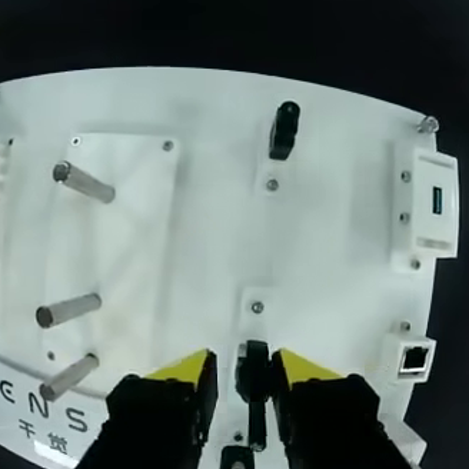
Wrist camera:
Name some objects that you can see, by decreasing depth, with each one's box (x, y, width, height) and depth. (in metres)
white ethernet port block: [380, 332, 56, 51], 0.118 m
metal cylindrical peg: [53, 162, 63, 41], 0.085 m
metal cylindrical peg: [36, 293, 66, 36], 0.082 m
metal cylindrical peg: [39, 353, 61, 49], 0.081 m

